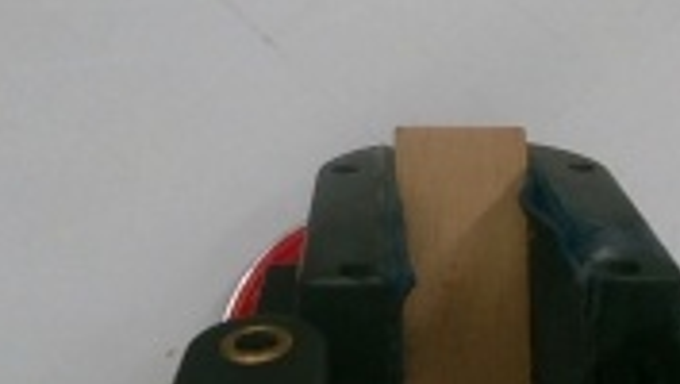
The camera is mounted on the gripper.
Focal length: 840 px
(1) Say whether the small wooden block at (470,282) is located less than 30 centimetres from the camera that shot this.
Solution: yes
